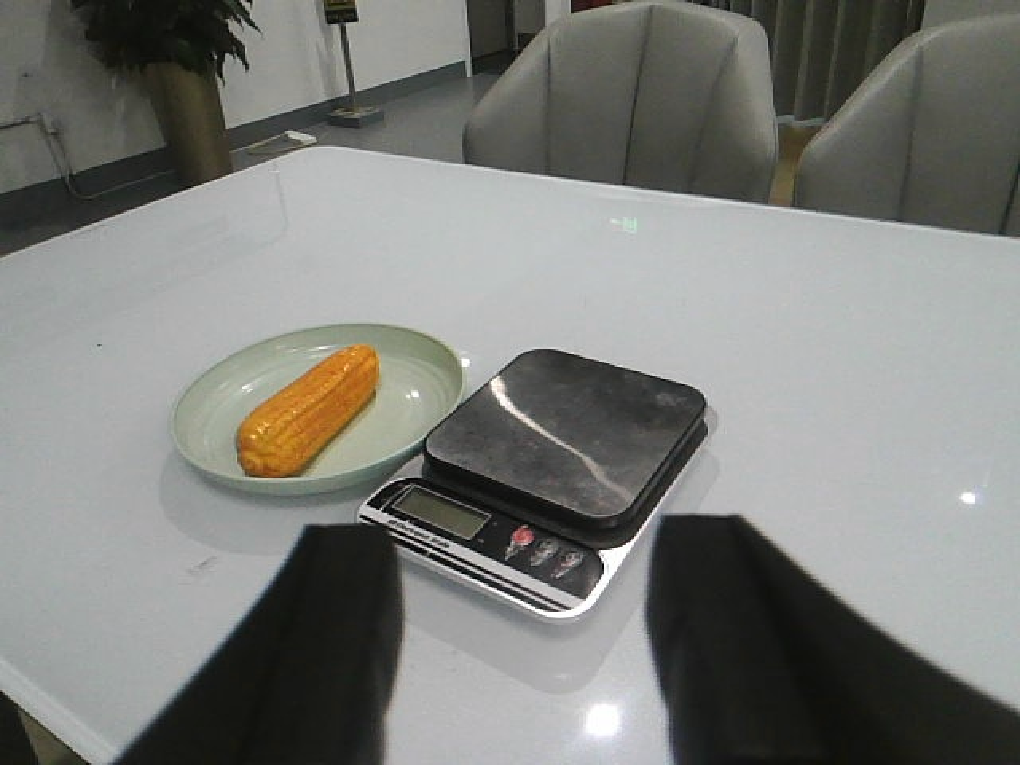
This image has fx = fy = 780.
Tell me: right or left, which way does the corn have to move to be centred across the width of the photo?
Right.

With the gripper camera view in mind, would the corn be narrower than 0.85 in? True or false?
False.

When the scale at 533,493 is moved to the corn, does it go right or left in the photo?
Left.

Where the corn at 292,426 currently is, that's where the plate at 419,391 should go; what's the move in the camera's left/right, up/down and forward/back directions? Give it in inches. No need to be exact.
Left: 3 in, down: 1 in and back: 3 in.

